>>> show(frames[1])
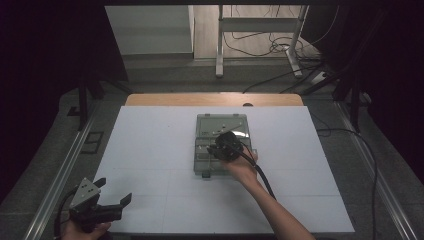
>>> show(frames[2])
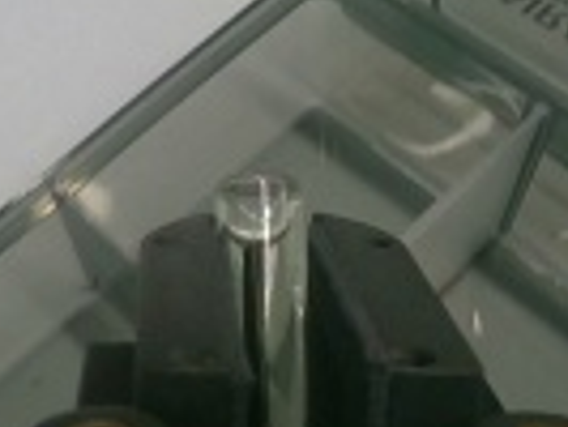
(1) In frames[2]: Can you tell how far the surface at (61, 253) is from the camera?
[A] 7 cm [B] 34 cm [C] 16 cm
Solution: C
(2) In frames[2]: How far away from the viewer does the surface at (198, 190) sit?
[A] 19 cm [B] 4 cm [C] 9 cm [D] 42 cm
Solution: A
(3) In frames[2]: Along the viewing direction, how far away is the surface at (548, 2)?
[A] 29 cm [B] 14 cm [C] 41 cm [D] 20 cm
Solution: D
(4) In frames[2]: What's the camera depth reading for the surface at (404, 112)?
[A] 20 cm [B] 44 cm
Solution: A
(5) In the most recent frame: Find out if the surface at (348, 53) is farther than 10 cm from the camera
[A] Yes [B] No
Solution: A
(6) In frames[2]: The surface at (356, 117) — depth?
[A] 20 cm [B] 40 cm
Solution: A
